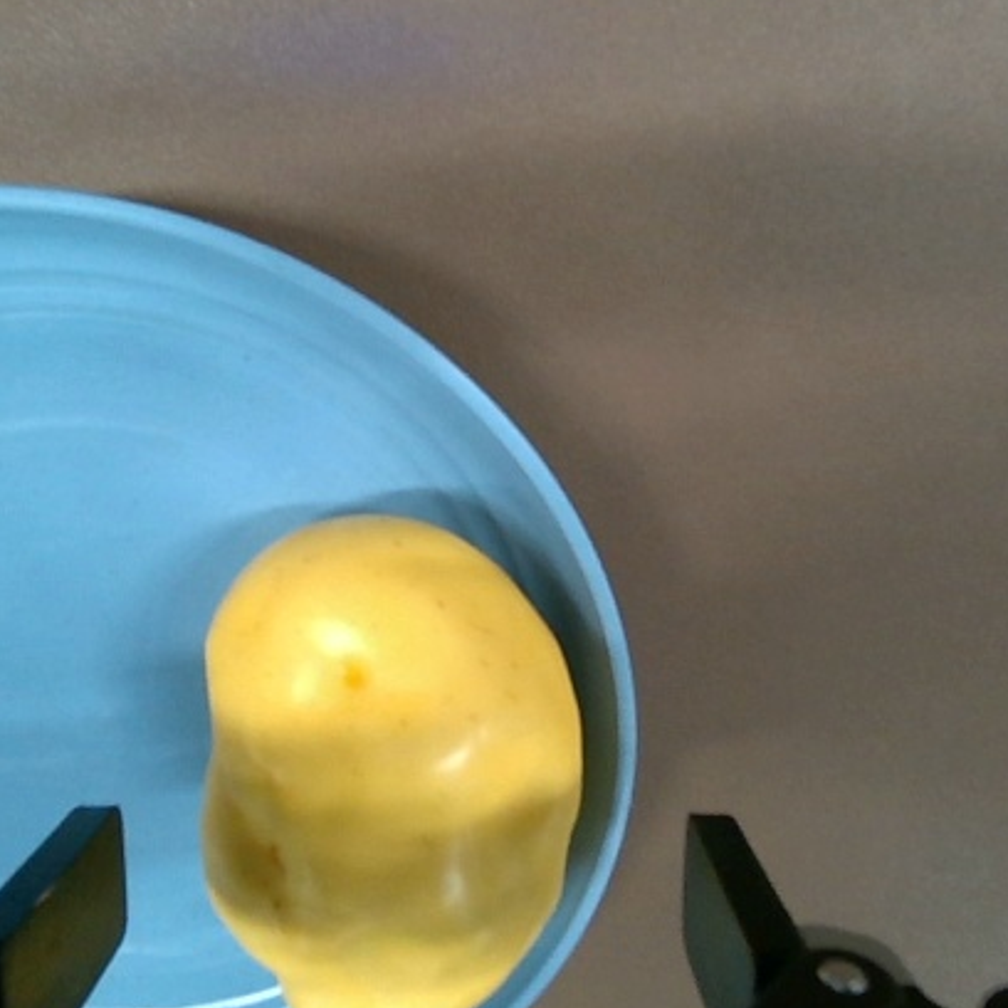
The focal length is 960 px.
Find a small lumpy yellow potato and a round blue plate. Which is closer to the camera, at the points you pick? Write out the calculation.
Small lumpy yellow potato: at (396, 710), depth ≈ 14.3 cm
Round blue plate: at (1, 426), depth ≈ 16.7 cm
Compare the depths: 14.3 < 16.7
Answer: small lumpy yellow potato
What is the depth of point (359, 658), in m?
0.14
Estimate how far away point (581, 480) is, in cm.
18.0
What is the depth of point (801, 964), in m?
0.11
